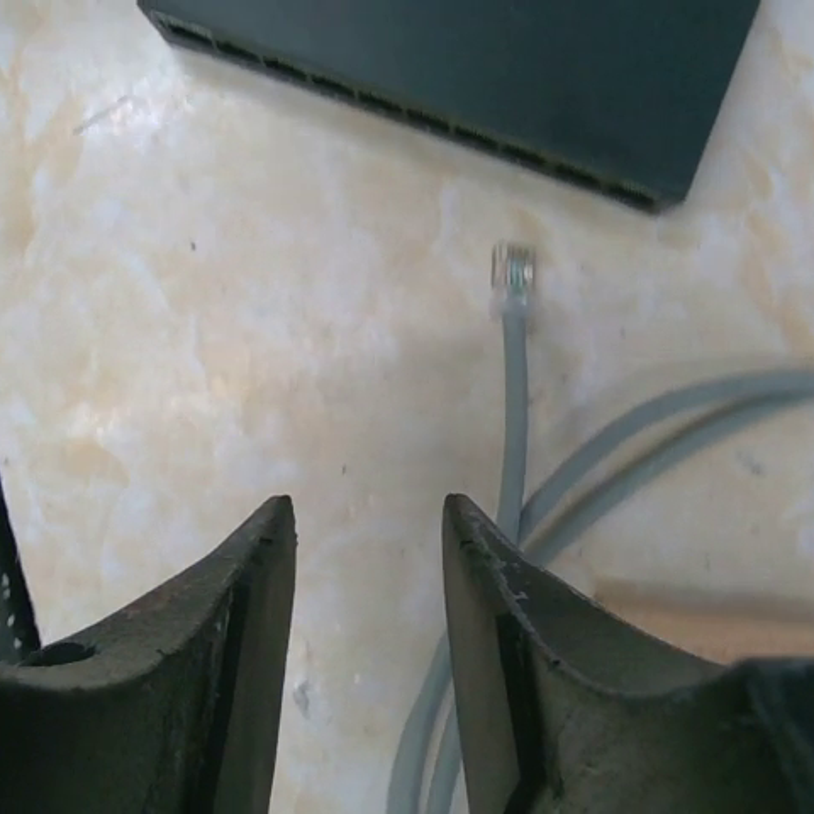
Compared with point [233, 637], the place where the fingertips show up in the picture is higher.
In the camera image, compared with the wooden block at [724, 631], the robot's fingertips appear higher.
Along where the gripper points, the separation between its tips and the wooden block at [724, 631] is 9 mm.
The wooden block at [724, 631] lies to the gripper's right.
